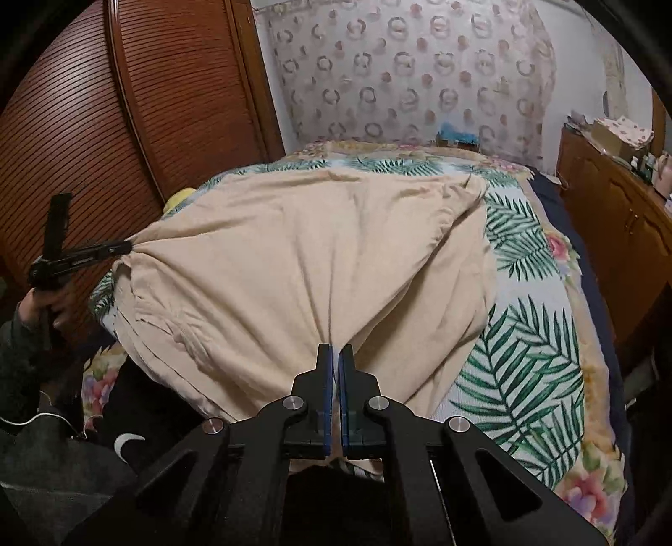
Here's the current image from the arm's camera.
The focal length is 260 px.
Q: Depth estimate for the palm-leaf bedspread at (x=534, y=378), please. Report lengths in cm. Don't use digits.
A: Fifteen centimetres
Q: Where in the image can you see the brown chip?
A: Not found
Q: At what distance from the camera does pixel (x=374, y=119) appear (cm)? Don't use digits.
A: One hundred eighty centimetres
